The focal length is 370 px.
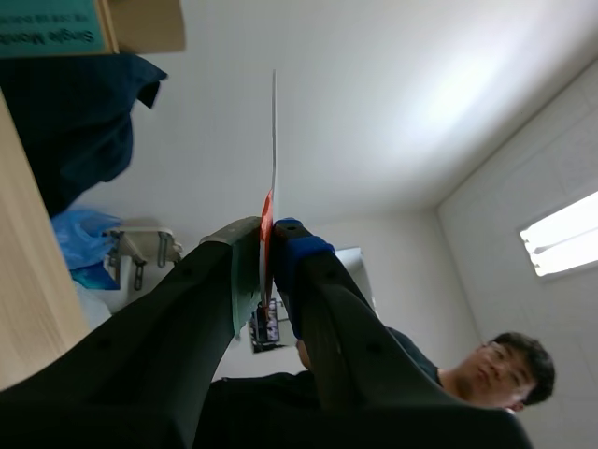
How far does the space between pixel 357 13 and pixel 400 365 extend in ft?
3.821

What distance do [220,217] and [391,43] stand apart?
1.316 metres

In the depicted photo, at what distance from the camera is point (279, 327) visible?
95.13 inches

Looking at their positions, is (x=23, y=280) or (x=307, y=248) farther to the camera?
(x=23, y=280)

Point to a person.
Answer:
(486,374)

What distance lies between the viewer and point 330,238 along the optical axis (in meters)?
2.428

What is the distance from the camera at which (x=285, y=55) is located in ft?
3.711

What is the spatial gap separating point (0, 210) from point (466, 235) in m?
2.298

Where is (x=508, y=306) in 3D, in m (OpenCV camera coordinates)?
(1.121, 0.462, 1.991)

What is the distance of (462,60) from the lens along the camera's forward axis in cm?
126.7

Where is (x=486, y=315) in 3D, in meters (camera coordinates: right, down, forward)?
(1.100, 0.566, 2.199)

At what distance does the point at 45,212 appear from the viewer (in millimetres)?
463

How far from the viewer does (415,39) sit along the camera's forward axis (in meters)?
1.157

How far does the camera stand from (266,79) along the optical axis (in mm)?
1208

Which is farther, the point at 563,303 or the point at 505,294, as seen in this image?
the point at 505,294

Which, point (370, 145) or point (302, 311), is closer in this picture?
point (302, 311)

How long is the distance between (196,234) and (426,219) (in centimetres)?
152.6

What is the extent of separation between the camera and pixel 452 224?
93.79 inches
